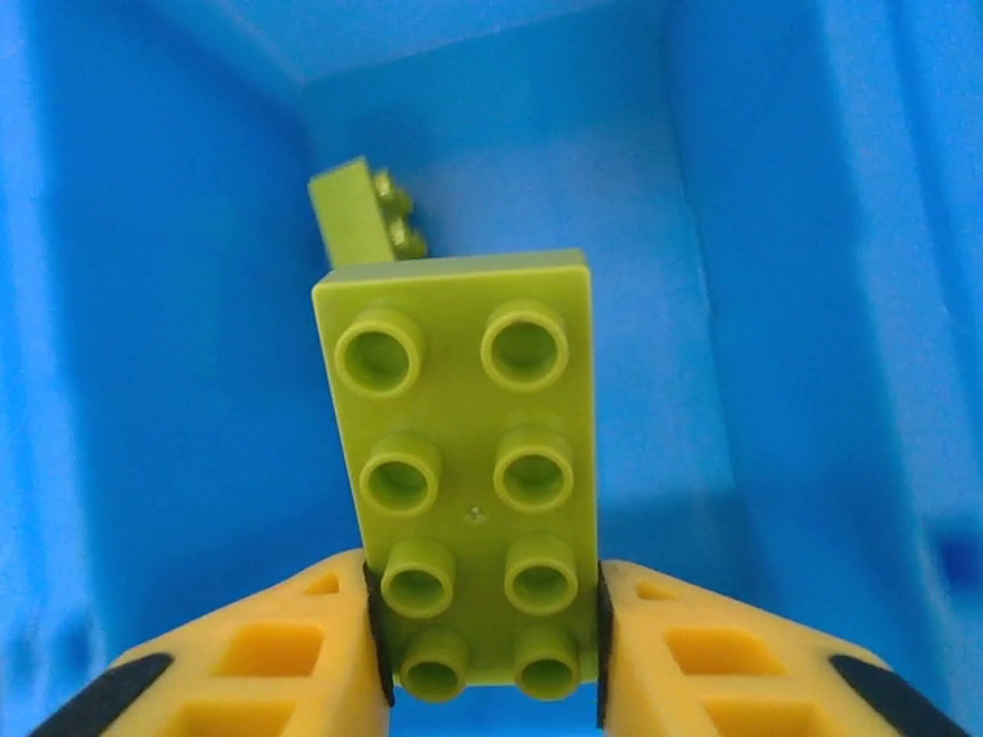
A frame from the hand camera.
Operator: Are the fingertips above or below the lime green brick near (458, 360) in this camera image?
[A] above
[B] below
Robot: B
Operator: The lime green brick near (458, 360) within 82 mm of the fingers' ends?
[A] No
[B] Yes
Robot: B
